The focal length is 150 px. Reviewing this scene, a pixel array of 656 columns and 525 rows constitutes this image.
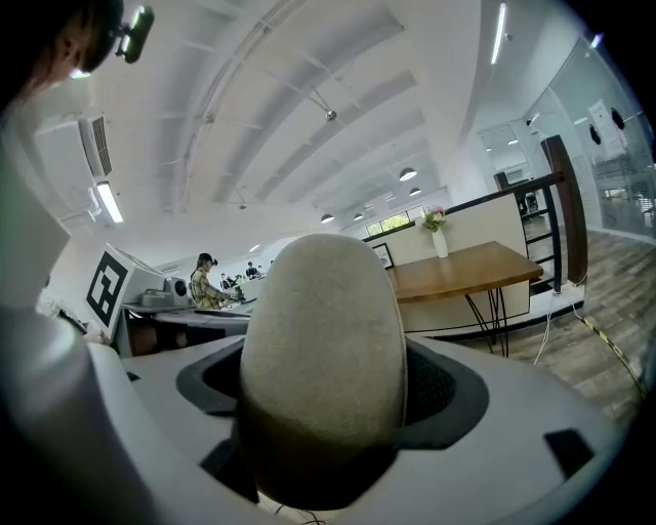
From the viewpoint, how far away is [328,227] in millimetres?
6337

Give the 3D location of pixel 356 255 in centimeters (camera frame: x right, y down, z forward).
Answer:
(1.9, -0.3, 9.8)

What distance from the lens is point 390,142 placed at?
11.580 feet

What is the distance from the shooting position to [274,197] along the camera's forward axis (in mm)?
4805

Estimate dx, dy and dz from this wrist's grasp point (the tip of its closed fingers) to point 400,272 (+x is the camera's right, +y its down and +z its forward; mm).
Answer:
(490, 28, 858)

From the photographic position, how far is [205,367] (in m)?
0.052

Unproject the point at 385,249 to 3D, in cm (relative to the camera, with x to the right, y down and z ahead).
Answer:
(46.5, -8.1, 118.0)

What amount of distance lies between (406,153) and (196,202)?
6.292 metres

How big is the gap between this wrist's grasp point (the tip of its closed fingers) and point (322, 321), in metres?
0.032

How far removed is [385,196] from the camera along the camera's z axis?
595.4 cm

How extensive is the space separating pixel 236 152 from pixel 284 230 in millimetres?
2965

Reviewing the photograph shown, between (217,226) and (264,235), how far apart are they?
1.473 m

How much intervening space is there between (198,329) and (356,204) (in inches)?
269.11

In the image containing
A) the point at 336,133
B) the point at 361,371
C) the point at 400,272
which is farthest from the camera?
the point at 336,133

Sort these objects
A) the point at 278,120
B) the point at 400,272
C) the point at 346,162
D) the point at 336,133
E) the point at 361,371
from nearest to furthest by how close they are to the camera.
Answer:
the point at 361,371
the point at 400,272
the point at 278,120
the point at 336,133
the point at 346,162

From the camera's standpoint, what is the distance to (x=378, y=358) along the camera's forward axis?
76 mm

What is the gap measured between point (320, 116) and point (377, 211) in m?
4.429

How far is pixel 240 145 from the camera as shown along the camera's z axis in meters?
2.414

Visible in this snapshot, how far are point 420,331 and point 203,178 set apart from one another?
4.536 meters

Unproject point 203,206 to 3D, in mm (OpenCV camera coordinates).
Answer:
(-3438, -1484, 3506)

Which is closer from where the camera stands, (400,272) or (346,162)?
(400,272)

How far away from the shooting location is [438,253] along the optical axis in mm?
890

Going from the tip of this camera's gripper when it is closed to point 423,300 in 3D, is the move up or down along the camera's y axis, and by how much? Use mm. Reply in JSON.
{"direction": "down", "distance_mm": 107}

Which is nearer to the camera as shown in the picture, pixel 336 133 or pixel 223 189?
pixel 336 133

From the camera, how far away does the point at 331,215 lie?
5344 millimetres

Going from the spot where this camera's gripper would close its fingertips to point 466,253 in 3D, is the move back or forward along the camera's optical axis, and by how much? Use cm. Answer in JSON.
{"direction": "forward", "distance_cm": 62.0}
